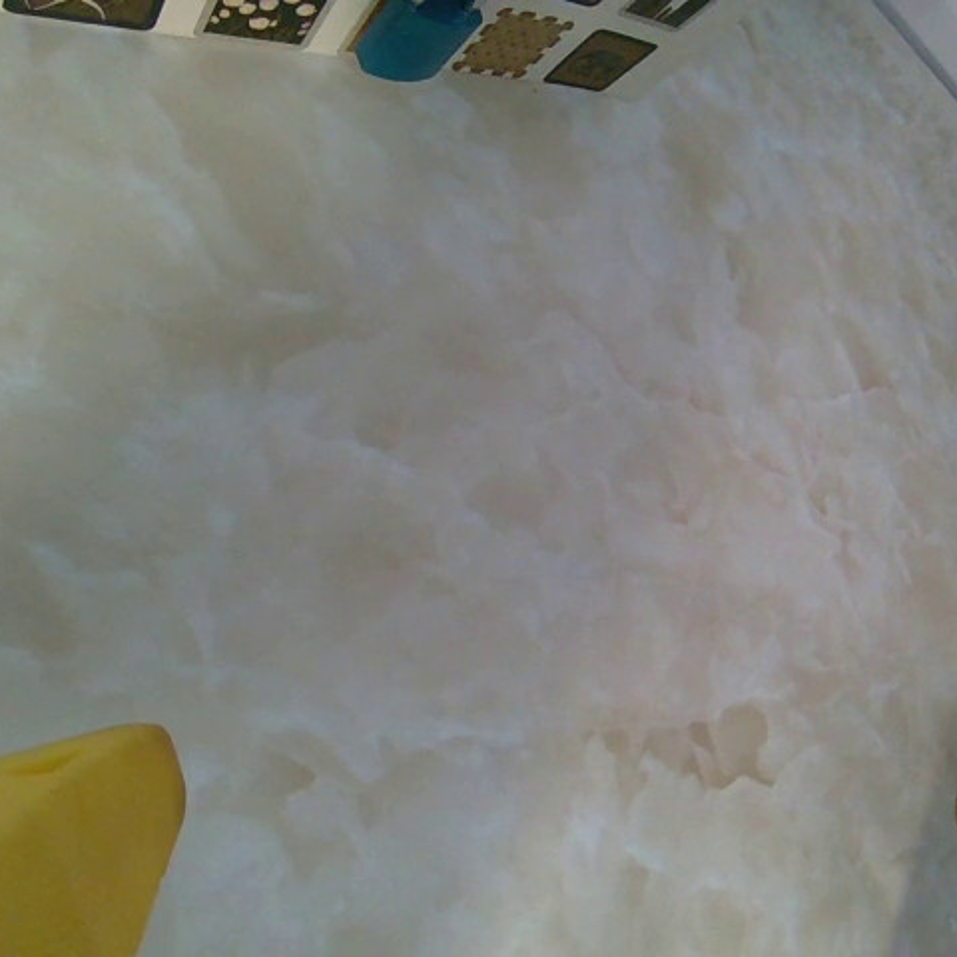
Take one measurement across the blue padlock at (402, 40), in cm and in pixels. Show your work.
Physical span: about 2.7 cm
Opposite edges: (359, 40), (465, 40)
Span in the image = 465 - 359 = 106 px
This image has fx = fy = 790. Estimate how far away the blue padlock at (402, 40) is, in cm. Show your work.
Depth = focal length * physical span / span in the image = 790 * 2.7 / 106 = 20.1 cm
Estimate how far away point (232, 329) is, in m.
0.177
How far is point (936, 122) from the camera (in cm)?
48.5
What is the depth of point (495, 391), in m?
0.223
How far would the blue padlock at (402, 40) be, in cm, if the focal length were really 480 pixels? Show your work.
Depth = focal length * physical span / span in the image = 480 * 2.7 / 106 = 12.2 cm
